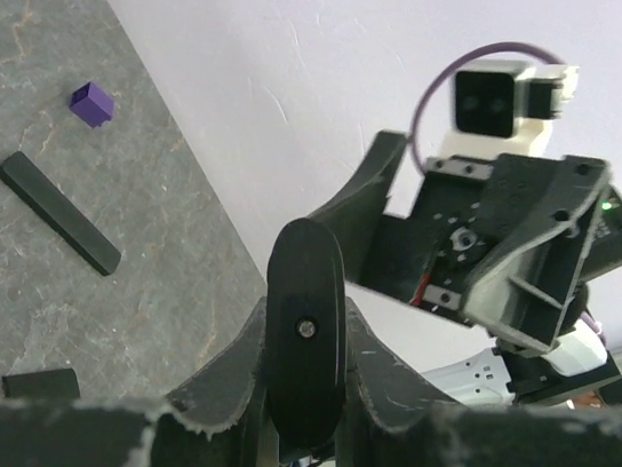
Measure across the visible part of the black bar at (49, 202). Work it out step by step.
Real span ~ 15.1 cm
Edges: (6, 159), (115, 269)
Span in pixels = sqrt((115 - 6)**2 + (269 - 159)**2) = 155 px
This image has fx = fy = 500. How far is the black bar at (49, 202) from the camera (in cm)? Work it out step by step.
Depth = focal length * real span / span in pixels = 500 * 15.1 / 155 = 48.7 cm
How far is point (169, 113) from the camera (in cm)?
83.5
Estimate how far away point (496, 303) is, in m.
0.210
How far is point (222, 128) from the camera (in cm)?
87.1
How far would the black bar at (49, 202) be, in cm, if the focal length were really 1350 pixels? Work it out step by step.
Depth = focal length * real span / span in pixels = 1350 * 15.1 / 155 = 131.5 cm
